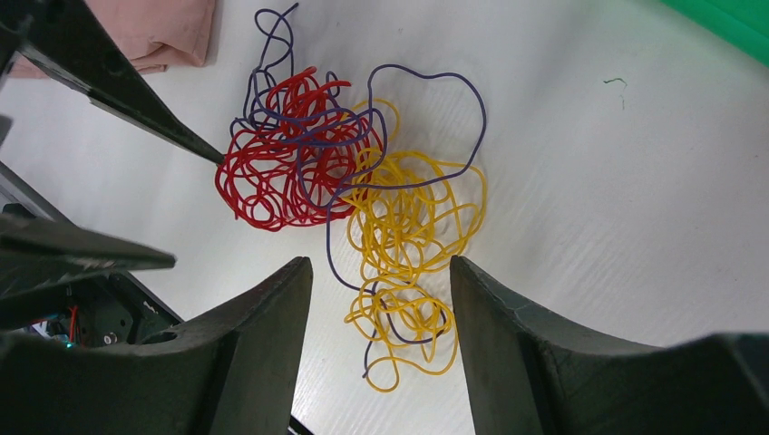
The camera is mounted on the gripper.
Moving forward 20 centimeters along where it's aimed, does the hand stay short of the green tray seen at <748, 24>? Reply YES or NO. NO.
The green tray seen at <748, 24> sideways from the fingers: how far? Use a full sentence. The lateral move that lines the hand up with the green tray seen at <748, 24> is 148 millimeters right.
